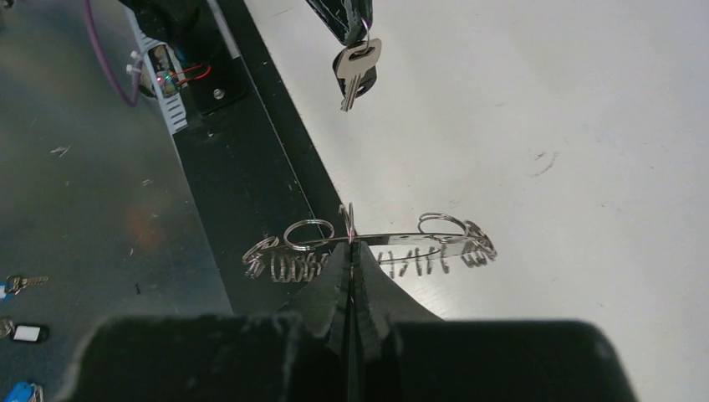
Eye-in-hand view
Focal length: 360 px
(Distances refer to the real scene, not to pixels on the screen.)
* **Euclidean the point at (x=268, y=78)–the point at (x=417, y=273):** 12.6 inches
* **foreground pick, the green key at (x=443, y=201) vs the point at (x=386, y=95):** not found
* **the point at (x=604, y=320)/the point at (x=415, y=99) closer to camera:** the point at (x=604, y=320)
